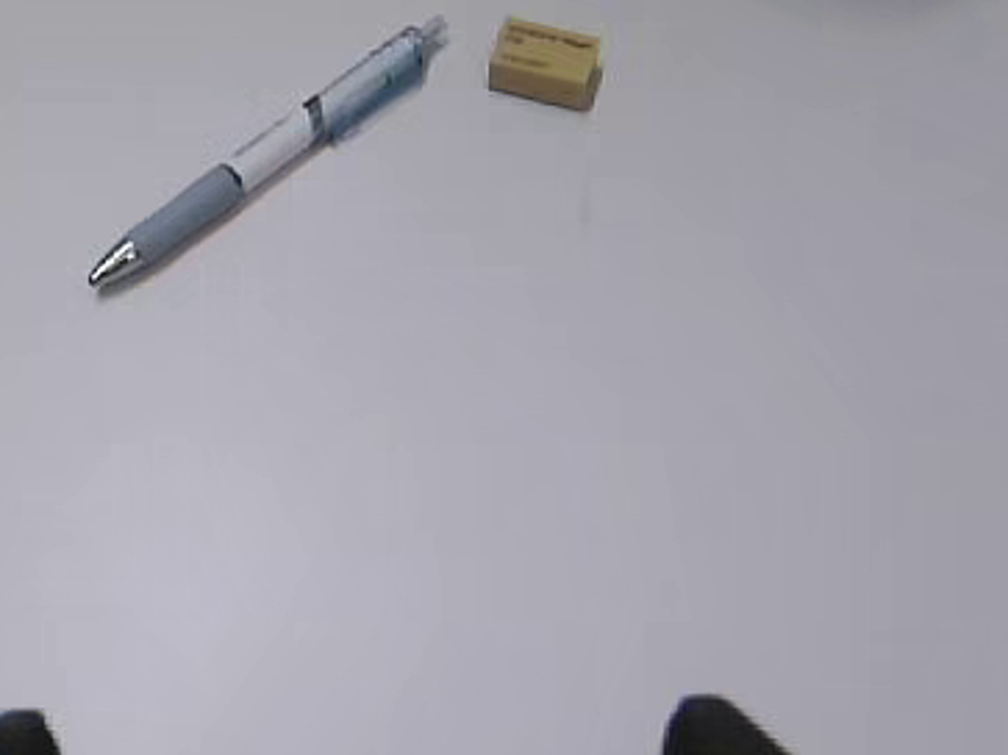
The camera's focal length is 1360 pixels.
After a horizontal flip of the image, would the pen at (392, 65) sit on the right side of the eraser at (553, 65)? yes
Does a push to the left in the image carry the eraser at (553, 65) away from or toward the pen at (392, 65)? toward
